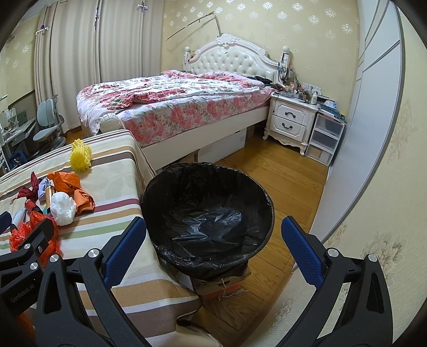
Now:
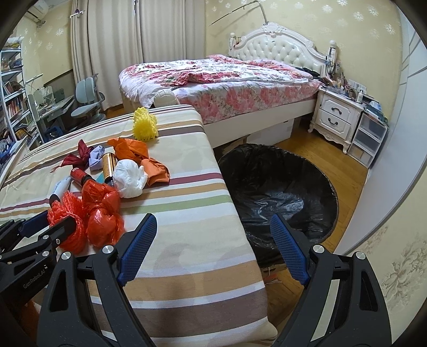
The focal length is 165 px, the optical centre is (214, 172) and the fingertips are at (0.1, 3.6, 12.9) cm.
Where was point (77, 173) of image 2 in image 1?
[29, 204]
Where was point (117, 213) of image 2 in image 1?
[55, 238]
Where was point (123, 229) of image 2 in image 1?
[60, 252]
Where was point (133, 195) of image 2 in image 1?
[65, 223]
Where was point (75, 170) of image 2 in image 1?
[27, 202]
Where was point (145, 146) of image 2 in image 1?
[77, 178]
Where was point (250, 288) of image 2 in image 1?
[154, 304]
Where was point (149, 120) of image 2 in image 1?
[83, 152]
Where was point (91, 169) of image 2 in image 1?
[40, 200]
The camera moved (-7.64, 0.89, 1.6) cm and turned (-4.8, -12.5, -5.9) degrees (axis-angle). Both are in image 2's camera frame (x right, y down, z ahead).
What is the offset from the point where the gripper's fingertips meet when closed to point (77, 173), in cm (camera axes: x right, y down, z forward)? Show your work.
In image 1: (29, 204)
Lens distortion: too large to triangulate
Depth: about 19.4 cm
Right of the camera: about -21.6 cm
Down from the camera: about 0.2 cm
From the fingertips = (right, down, depth) - fingertips = (-21.6, 0.2, 19.4) - (0.1, 3.6, 12.9) = (-21.7, -3.4, 6.5) cm
Would closing now pinch that exact spot? no
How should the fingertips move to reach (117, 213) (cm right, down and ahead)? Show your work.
In image 1: (55, 238)
Lens distortion: too large to triangulate
Depth: about 16.4 cm
Right of the camera: about -11.2 cm
Down from the camera: about 4.7 cm
From the fingertips = (right, down, depth) - fingertips = (-11.2, 4.7, 16.4) - (0.1, 3.6, 12.9) = (-11.3, 1.1, 3.5) cm
Would closing now pinch that exact spot? no
